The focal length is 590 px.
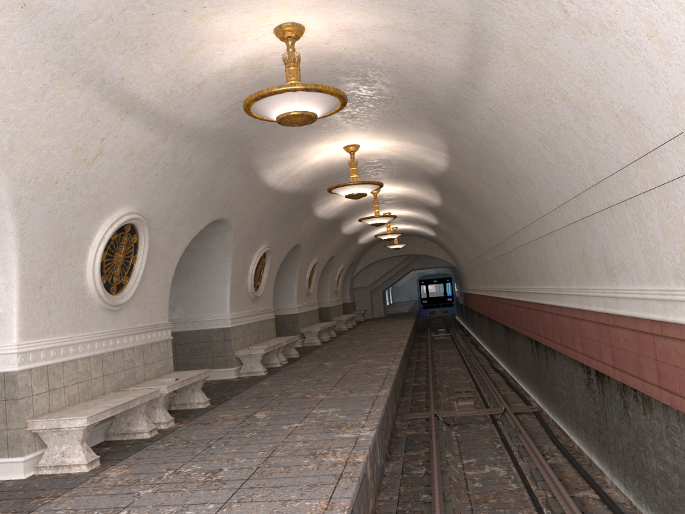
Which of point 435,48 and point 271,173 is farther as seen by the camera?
point 271,173

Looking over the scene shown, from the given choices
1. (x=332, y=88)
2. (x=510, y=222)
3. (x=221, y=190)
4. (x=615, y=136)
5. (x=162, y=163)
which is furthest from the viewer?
(x=510, y=222)

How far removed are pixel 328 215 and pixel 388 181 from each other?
270 cm

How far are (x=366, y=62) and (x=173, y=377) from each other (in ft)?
15.4

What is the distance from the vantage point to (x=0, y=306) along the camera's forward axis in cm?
551

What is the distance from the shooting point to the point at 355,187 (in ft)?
33.4

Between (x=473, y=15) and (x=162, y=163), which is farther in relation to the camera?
(x=162, y=163)

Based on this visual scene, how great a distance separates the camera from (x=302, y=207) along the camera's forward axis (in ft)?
44.8

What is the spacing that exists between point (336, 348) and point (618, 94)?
12.3m

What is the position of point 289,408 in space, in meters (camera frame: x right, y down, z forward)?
(-0.69, 1.96, 7.66)

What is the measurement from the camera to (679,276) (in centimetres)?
423

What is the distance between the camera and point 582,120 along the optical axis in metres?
4.86

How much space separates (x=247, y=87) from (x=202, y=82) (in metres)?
0.70

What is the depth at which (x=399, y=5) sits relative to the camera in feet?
16.7

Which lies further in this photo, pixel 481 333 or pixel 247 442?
pixel 481 333

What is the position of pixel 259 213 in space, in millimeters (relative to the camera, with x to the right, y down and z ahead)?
(-1613, -836, 11490)

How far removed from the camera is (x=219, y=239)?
10.9 m

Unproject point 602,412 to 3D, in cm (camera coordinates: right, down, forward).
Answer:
(306, 183, 700)

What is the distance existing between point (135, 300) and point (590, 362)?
5.69m

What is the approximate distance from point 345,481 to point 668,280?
2847 millimetres

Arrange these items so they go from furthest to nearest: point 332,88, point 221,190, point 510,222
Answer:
point 510,222, point 221,190, point 332,88

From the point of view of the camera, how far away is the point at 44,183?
547 centimetres

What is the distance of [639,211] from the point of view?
15.4ft
